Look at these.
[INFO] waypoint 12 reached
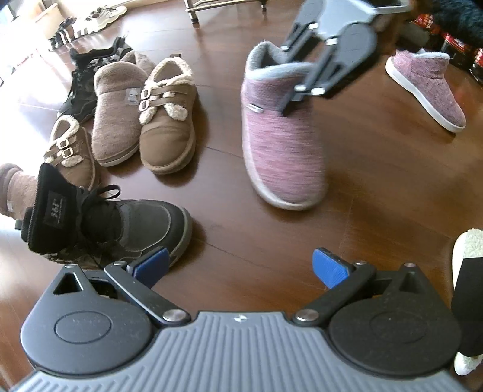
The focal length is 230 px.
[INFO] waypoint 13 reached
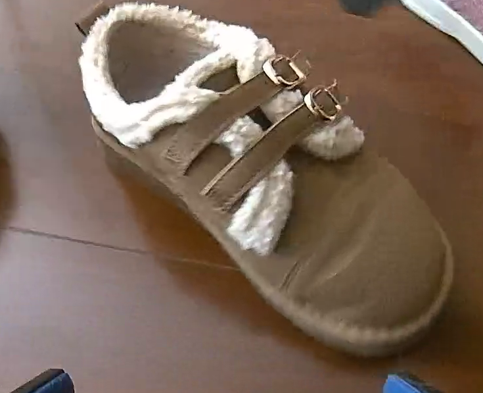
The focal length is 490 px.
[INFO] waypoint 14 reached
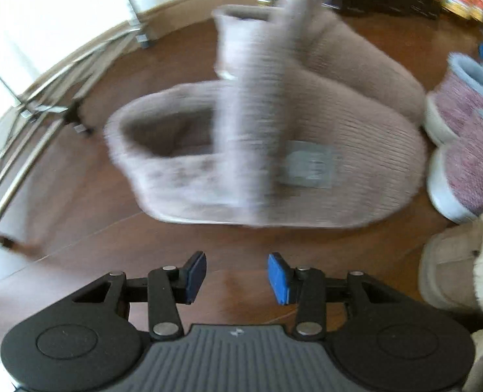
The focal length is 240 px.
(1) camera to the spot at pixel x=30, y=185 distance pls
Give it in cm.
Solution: 30.0 cm.
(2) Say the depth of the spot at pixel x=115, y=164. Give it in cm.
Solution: 27.8 cm.
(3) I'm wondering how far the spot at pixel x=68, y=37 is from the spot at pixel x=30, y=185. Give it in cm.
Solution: 33.9 cm.
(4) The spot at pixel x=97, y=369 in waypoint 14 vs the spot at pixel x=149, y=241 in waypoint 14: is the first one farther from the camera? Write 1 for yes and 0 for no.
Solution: 0
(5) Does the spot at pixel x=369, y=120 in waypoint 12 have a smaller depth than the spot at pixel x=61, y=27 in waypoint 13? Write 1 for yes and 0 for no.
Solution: 1
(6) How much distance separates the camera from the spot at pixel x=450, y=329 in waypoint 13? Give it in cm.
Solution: 24.9 cm.
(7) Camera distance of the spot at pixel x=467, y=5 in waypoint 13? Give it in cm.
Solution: 34.0 cm.
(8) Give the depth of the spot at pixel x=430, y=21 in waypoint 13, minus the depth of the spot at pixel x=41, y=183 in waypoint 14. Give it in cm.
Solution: 9.5 cm.
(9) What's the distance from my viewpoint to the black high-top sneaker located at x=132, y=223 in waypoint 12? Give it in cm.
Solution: 27.7 cm.
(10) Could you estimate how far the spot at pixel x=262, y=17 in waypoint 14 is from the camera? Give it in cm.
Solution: 24.7 cm.
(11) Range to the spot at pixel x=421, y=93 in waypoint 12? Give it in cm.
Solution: 35.5 cm.
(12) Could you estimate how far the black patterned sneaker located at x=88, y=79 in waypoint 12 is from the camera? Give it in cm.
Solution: 39.0 cm.
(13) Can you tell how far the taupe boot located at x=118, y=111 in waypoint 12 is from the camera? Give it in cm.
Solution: 35.6 cm.
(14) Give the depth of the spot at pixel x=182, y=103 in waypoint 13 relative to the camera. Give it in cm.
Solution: 21.5 cm.
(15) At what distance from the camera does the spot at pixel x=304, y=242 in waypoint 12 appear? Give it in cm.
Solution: 30.8 cm.
